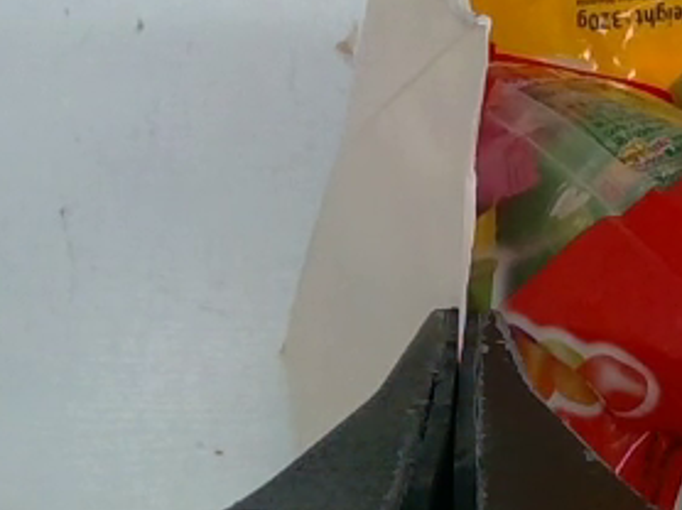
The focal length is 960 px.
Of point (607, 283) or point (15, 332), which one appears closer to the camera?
point (607, 283)

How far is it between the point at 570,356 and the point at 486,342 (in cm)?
2.4

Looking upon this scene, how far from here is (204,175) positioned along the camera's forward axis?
43.1 cm

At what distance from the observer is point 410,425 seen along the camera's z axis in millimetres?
99

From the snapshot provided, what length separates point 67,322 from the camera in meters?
0.42

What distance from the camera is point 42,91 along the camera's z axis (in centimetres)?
44.3

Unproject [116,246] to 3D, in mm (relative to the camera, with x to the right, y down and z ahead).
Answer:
(-92, -5, 427)

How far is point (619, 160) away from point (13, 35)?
14.12 inches

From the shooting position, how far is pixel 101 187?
1.420ft

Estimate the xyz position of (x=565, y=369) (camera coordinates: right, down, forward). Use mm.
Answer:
(34, 18, 145)

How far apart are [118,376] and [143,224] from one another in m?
0.06

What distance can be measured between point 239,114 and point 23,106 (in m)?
0.09

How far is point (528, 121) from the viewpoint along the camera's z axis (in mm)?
179

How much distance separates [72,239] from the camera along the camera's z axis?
42.9 centimetres

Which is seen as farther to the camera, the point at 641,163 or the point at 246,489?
the point at 246,489

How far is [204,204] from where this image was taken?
429 millimetres

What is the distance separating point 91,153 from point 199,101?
0.164ft

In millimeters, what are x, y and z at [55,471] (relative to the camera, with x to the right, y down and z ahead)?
(-109, 84, 409)

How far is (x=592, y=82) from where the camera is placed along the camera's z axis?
8.09 inches

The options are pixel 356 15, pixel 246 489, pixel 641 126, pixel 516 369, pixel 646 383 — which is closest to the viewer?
pixel 516 369

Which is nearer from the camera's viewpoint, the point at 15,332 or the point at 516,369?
the point at 516,369

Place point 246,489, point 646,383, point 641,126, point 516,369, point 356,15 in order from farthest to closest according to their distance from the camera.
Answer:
point 356,15 → point 246,489 → point 641,126 → point 646,383 → point 516,369

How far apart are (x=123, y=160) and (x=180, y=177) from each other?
2.5cm
